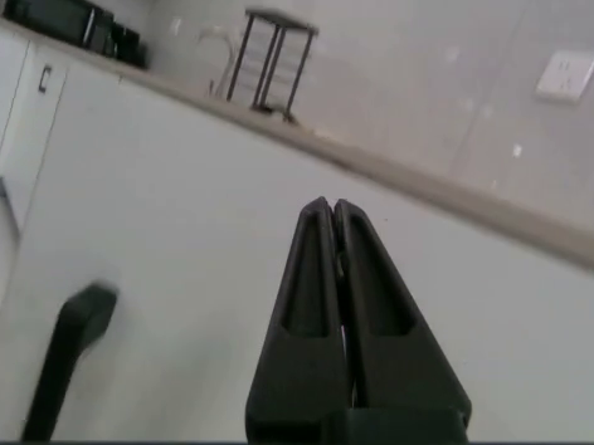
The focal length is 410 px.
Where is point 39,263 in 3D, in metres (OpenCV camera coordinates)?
(-0.258, 0.041, 0.419)

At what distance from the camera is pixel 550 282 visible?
28.9 centimetres

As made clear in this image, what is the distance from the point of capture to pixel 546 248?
287 millimetres

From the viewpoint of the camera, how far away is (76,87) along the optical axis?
1.300 ft

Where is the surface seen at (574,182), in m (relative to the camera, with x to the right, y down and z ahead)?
(0.576, -0.082, 0.839)

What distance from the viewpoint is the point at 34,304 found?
42.0cm

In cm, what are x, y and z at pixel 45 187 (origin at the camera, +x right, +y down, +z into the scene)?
(-24.9, -3.4, 41.6)

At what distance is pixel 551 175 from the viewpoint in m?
0.856

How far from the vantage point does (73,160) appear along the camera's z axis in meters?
0.403

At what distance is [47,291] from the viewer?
415 millimetres

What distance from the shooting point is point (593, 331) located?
10.66 inches

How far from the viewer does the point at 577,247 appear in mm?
274
